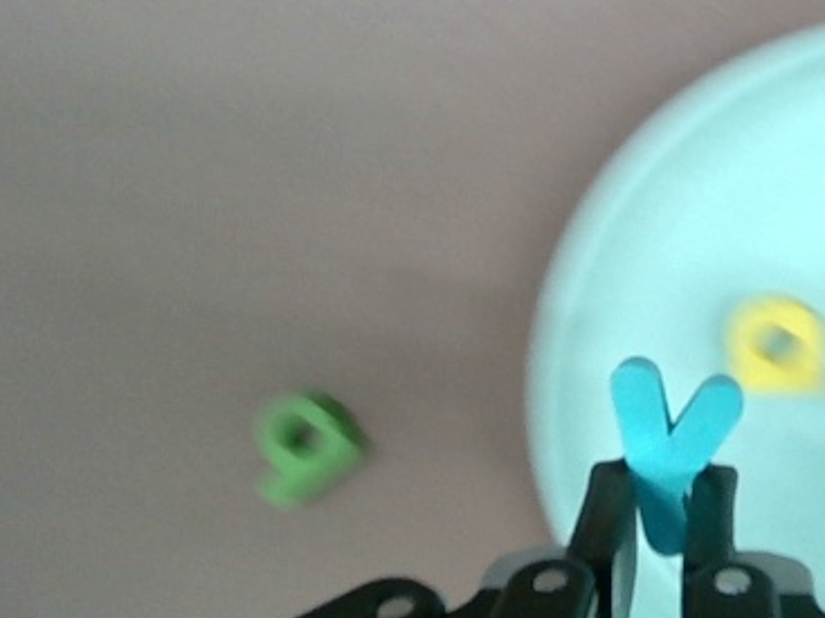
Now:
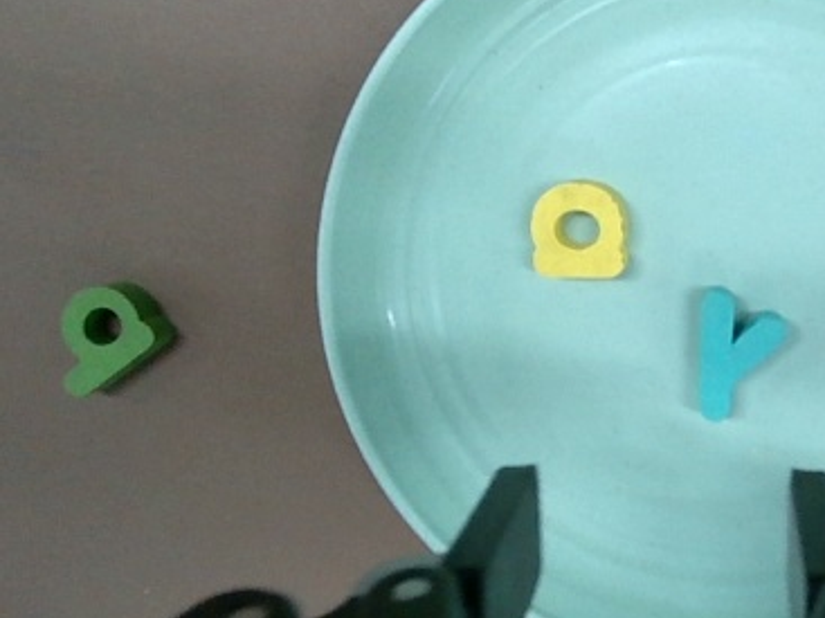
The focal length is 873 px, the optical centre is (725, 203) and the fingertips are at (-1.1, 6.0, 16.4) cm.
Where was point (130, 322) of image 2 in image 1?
[330, 435]
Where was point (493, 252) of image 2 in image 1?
[697, 369]
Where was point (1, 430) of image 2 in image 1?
[196, 536]
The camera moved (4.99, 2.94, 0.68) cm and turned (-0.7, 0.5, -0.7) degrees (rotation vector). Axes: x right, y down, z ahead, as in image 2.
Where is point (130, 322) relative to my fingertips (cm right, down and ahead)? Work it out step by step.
In image 1: (330, 435)
Lens distortion: small
Without the rotation = (330, 435) rotated by (0.7, -0.5, 0.7) degrees = (319, 420)
Shift in x = 319 - 130 = 189 px
Pixels from centre = 319 - 725 = -406 px
Depth = (focal length * move right - pixels from centre * move ahead) / shift = (873 * 4.99 - (-406) * 0.68) / 189 = (4356.27 - (-276.08)) / 189 = 4632.35 / 189 = 24.5 cm
Right of the camera ~ -16.9 cm
Down from the camera ~ 3.4 cm
From the fingertips = (right, down, depth) - fingertips = (-16.9, 3.4, 24.5) - (-1.1, 6.0, 16.4) = (-15.8, -2.6, 8.1) cm
Would closing now pinch that exact spot? no
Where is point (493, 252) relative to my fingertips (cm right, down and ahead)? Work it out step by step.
In image 1: (697, 369)
Lens distortion: small
Without the rotation = (697, 369) rotated by (0.7, -0.5, 0.7) degrees = (687, 358)
Shift in x = 687 - 493 = 194 px
Pixels from centre = 687 - 725 = -38 px
Depth = (focal length * move right - pixels from centre * move ahead) / shift = (873 * 4.99 - (-38) * 0.68) / 194 = (4356.27 - (-25.84)) / 194 = 4382.11 / 194 = 22.6 cm
Right of the camera = (x - centre x) * depth / focal length = (493 - 725) * 22.6 / 873 = -6.0 cm
Down from the camera = (y - centre y) * depth / focal length = (252 - 203) * 22.6 / 873 = 1.3 cm
From the fingertips = (right, down, depth) - fingertips = (-6.0, 1.3, 22.6) - (-1.1, 6.0, 16.4) = (-4.9, -4.7, 6.2) cm
Would closing now pinch that exact spot? no
